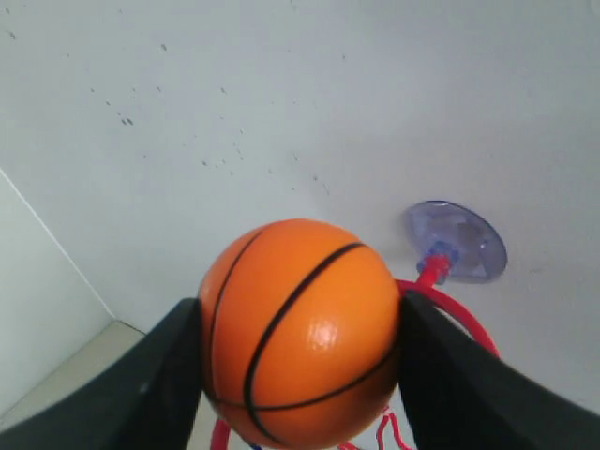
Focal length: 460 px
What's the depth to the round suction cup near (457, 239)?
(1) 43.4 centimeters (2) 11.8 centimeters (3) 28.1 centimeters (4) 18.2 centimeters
(4) 18.2 centimeters
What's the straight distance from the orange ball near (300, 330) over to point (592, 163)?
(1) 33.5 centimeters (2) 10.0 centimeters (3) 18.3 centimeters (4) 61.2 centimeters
(2) 10.0 centimeters
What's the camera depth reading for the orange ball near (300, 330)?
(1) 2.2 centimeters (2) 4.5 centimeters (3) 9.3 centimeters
(3) 9.3 centimeters
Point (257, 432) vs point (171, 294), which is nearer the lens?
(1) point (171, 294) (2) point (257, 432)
(2) point (257, 432)
